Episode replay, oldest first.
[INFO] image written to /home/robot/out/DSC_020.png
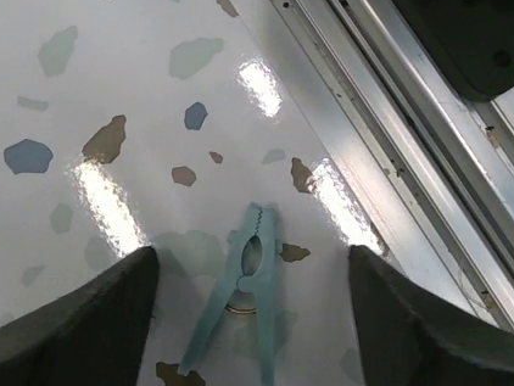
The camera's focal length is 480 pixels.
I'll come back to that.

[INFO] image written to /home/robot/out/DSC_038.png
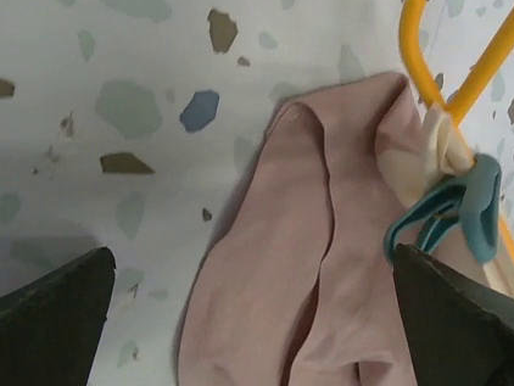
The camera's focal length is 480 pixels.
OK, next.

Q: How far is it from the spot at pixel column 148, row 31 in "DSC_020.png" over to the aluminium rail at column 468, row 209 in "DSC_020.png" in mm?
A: The segment joining the spot at pixel column 148, row 31 in "DSC_020.png" and the aluminium rail at column 468, row 209 in "DSC_020.png" has a length of 128 mm.
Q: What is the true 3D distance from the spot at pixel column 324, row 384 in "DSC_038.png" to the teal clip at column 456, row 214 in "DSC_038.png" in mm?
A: The estimated distance from the teal clip at column 456, row 214 in "DSC_038.png" to the spot at pixel column 324, row 384 in "DSC_038.png" is 155 mm.
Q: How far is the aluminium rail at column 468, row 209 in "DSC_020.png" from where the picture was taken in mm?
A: The aluminium rail at column 468, row 209 in "DSC_020.png" appears at a camera distance of 161 mm.
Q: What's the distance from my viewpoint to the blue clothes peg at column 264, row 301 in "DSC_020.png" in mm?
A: The range from the camera to the blue clothes peg at column 264, row 301 in "DSC_020.png" is 146 mm.
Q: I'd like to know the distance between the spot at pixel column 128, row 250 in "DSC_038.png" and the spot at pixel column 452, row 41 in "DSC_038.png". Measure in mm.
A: A straight line from the spot at pixel column 128, row 250 in "DSC_038.png" to the spot at pixel column 452, row 41 in "DSC_038.png" would be 172 mm long.
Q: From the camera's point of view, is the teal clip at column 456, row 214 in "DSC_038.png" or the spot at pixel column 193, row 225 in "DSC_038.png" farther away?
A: Of the spot at pixel column 193, row 225 in "DSC_038.png" and the teal clip at column 456, row 214 in "DSC_038.png", the camera is farther from the spot at pixel column 193, row 225 in "DSC_038.png".
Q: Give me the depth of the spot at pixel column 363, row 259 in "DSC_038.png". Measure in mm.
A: The photo places the spot at pixel column 363, row 259 in "DSC_038.png" at a depth of 245 mm.
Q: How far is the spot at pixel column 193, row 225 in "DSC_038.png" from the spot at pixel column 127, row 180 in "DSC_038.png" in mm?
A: The segment joining the spot at pixel column 193, row 225 in "DSC_038.png" and the spot at pixel column 127, row 180 in "DSC_038.png" has a length of 33 mm.
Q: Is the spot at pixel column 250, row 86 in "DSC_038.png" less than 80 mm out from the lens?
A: no
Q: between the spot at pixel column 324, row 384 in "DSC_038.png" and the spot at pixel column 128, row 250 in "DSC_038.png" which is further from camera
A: Seen from the camera, of the spot at pixel column 324, row 384 in "DSC_038.png" and the spot at pixel column 128, row 250 in "DSC_038.png" the further one is the spot at pixel column 324, row 384 in "DSC_038.png".
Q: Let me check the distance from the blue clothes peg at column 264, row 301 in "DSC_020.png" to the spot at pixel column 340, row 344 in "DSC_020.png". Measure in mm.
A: The vector from the blue clothes peg at column 264, row 301 in "DSC_020.png" to the spot at pixel column 340, row 344 in "DSC_020.png" has a length of 30 mm.
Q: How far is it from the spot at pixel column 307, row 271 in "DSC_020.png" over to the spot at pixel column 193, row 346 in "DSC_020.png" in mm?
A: Between the spot at pixel column 307, row 271 in "DSC_020.png" and the spot at pixel column 193, row 346 in "DSC_020.png", the distance is 43 mm.
